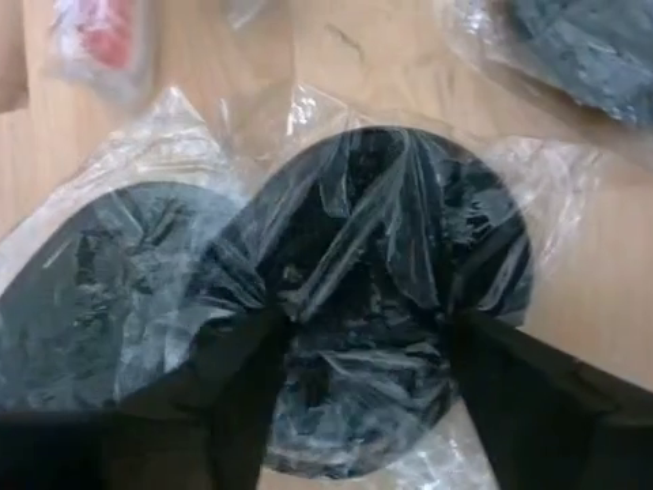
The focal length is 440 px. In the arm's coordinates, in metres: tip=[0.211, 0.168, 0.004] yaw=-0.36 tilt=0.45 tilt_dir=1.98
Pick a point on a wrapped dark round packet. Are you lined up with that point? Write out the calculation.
Wrapped dark round packet: pixel (359, 294)
Spot straight below the gripper: (365, 321)
Gap right in the image: about -0.002 m
Gap up in the image: about 0.007 m
Image right, in the arm's axes = (cos(yaw), sin(yaw)) = (cos(-0.36), sin(-0.36)) = (0.936, -0.352)
Image up, in the arm's axes = (-sin(yaw), cos(yaw)) = (0.352, 0.936)
Move = gap right * image right + gap up * image up = -0.002 * (0.936, -0.352) + 0.007 * (0.352, 0.936) = (0.001, 0.007) m
Goal = tip + move = (0.211, 0.168) + (0.001, 0.007) = (0.212, 0.175) m
Length of the move = sqrt(0.001^2 + 0.007^2) = 0.007 m
Lined up (within 0.02 m)? 0.007 < 0.02, so yes
